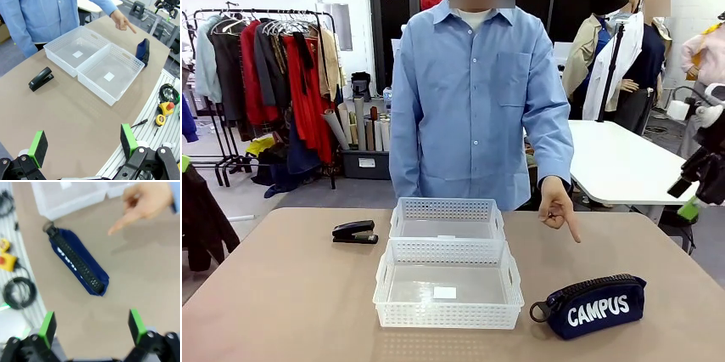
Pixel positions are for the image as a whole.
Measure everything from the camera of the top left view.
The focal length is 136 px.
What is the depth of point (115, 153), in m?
0.582
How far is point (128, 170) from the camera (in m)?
0.071
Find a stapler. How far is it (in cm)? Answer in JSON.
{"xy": [41, 78], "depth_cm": 56.2}
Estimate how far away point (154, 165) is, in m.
0.080
